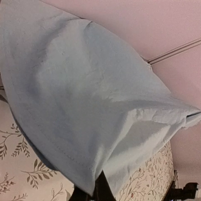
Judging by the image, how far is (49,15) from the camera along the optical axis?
28.0 cm

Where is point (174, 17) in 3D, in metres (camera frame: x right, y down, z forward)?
(0.299, -0.324, 0.450)

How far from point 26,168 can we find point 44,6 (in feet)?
1.141

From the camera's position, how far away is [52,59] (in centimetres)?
23.2

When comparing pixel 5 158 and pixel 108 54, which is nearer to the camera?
pixel 5 158

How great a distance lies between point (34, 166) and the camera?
0.605 feet

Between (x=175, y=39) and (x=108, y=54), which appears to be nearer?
(x=108, y=54)

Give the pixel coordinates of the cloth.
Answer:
(84, 105)

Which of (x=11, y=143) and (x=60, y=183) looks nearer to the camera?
(x=11, y=143)

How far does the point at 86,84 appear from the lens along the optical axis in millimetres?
271

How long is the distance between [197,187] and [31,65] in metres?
0.818

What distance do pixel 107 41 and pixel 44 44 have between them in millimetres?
205

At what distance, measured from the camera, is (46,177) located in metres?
0.194

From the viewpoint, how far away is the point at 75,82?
0.256 m

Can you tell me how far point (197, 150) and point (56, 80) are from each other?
2.851ft

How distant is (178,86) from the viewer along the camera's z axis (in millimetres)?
779

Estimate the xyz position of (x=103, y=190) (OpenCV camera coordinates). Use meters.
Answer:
(0.002, 0.046, 0.063)

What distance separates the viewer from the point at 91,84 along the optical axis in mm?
277
